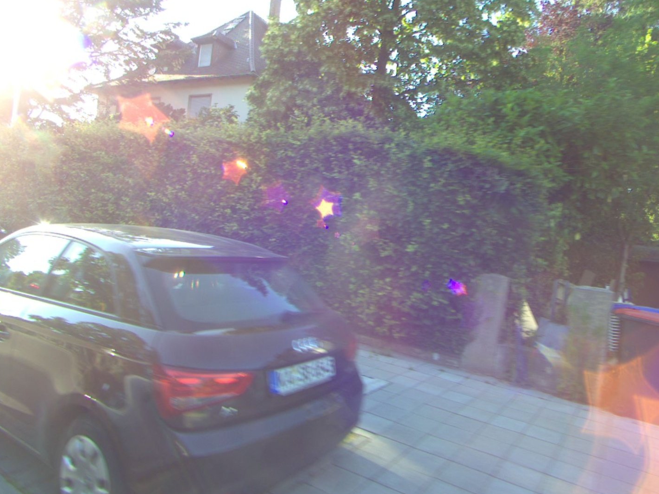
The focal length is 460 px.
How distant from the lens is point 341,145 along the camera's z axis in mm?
6539

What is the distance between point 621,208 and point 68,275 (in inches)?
328

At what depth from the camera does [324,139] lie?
6.74m

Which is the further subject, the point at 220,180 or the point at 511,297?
the point at 220,180

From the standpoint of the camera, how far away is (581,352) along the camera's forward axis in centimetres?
475

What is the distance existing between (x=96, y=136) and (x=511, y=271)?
8460mm

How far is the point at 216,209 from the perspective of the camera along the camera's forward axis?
26.0ft

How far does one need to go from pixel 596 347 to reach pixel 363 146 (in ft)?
12.4

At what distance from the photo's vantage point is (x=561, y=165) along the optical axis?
700cm

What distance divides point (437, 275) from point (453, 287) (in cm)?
27

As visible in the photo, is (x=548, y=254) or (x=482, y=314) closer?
(x=482, y=314)

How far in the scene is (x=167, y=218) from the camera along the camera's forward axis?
8.69 meters

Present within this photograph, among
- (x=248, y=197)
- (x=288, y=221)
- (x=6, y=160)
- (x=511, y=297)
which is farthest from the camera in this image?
(x=6, y=160)

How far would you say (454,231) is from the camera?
5556 millimetres

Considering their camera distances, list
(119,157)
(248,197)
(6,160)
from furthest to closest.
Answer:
(6,160) > (119,157) > (248,197)

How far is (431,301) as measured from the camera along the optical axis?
5673mm

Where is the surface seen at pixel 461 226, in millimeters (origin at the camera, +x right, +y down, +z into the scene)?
(1622, -242, 5510)

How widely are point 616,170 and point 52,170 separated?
37.2 feet

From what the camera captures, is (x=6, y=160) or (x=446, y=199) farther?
(x=6, y=160)

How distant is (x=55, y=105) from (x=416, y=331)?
1709cm

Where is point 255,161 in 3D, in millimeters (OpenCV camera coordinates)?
(-1108, -1250, 7130)

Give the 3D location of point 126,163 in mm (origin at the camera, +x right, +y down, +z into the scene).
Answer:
(-3911, -1551, 9290)

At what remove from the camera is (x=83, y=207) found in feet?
33.1
